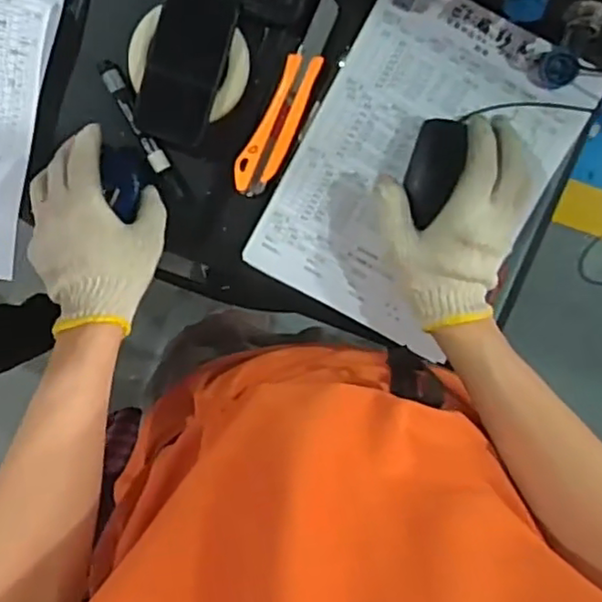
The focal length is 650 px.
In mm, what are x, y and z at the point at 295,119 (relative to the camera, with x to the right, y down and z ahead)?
(-7, -166, 586)

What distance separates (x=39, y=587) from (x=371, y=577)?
0.21 m

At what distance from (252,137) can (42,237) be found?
20.5 centimetres

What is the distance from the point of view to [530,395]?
52.8 cm

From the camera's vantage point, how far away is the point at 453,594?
0.34 m

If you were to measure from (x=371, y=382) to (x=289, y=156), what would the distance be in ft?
0.71

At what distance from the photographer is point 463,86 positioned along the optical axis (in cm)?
58.5

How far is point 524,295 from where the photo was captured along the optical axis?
5.909ft

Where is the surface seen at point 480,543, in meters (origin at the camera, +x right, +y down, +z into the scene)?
(0.106, 0.145, 0.403)

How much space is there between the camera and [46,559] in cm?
40.4

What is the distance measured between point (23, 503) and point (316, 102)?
403 mm

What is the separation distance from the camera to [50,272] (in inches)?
21.73

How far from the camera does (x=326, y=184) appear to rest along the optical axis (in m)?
0.60

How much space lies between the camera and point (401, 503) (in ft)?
1.38

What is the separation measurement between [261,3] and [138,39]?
0.12m

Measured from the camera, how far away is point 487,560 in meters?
0.38

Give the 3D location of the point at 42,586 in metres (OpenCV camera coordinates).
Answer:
(-0.159, 0.174, 0.398)

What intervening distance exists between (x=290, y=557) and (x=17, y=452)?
23.8cm
